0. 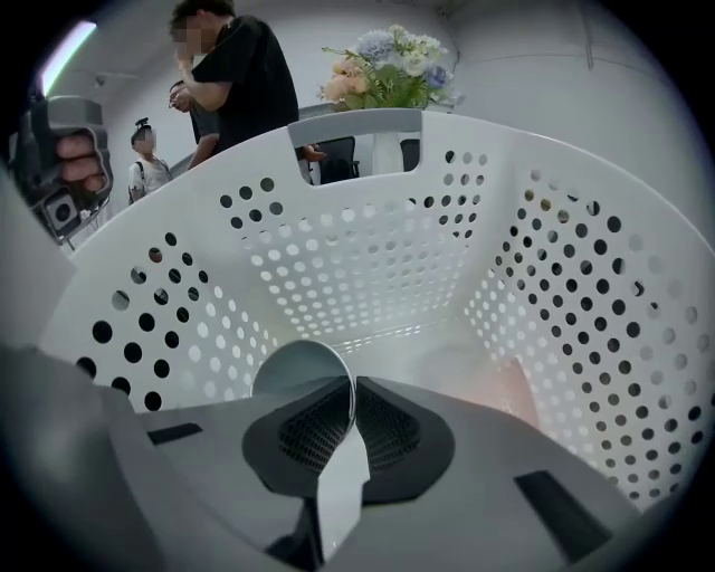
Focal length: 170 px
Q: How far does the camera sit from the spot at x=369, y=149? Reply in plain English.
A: 1.88 m or so.
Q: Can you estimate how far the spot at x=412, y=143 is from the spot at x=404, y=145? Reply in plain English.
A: Looks like 0.07 m.
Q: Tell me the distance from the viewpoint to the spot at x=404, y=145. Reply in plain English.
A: Approximately 1.06 m.
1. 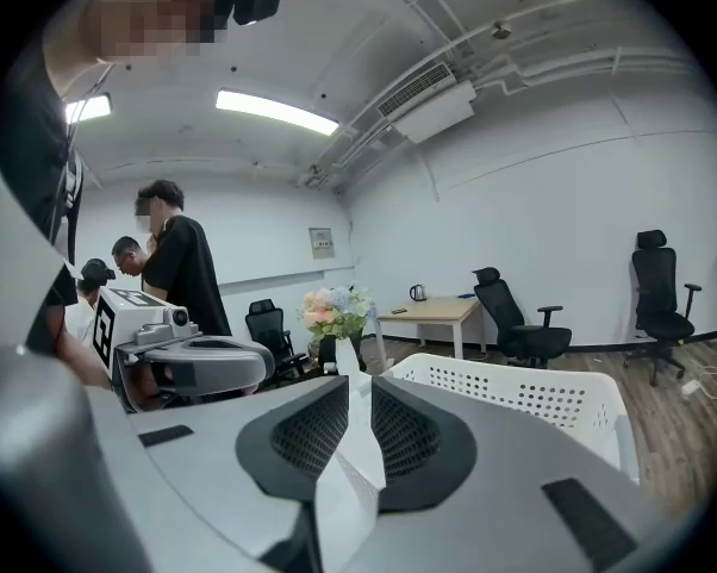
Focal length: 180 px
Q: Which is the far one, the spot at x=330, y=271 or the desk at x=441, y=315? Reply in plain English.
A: Probably the spot at x=330, y=271.
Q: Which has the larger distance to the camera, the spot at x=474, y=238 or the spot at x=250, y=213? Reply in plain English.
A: I'd go with the spot at x=250, y=213.
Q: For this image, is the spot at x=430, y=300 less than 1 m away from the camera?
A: no
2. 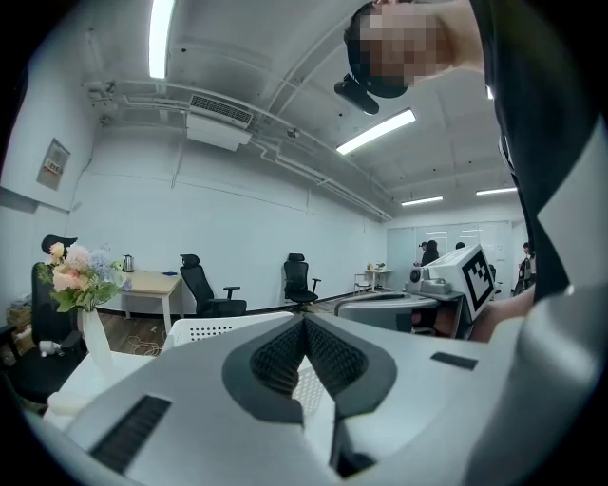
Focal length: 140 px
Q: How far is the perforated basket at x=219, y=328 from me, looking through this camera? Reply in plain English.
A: Its depth is about 0.36 m.
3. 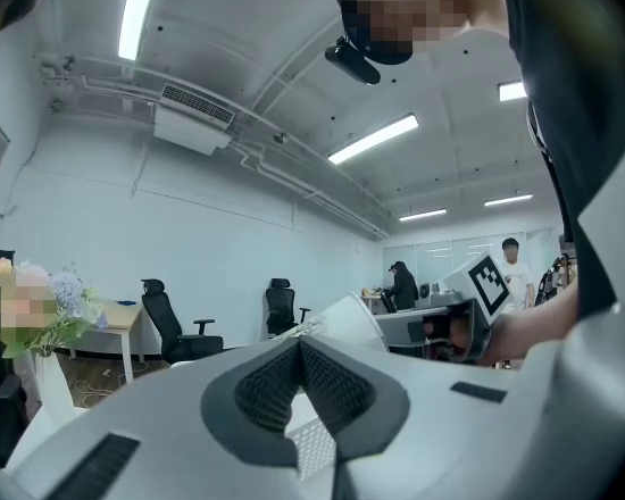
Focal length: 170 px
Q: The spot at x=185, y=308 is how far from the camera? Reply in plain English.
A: Its depth is about 1.85 m.
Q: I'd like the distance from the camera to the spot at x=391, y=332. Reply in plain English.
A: The depth is 0.15 m.
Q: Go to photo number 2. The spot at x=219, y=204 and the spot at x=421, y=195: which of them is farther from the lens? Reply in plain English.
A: The spot at x=421, y=195 lies farther out.
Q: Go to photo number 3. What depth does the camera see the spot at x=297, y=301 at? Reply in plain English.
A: 3.19 m from the camera.
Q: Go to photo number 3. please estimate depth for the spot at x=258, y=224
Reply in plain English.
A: I'd estimate 2.78 m.
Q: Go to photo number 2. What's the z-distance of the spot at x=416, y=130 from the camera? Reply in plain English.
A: Depth: 1.95 m.
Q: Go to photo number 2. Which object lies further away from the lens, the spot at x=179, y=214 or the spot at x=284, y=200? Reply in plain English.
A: The spot at x=284, y=200, it's more distant.
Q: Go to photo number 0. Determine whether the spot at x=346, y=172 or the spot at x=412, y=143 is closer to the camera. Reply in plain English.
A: The spot at x=412, y=143 sits closer.
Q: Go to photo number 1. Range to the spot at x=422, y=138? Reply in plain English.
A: It's about 1.89 m away.
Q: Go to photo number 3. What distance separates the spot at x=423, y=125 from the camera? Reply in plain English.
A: It's roughly 2.27 m from the lens.
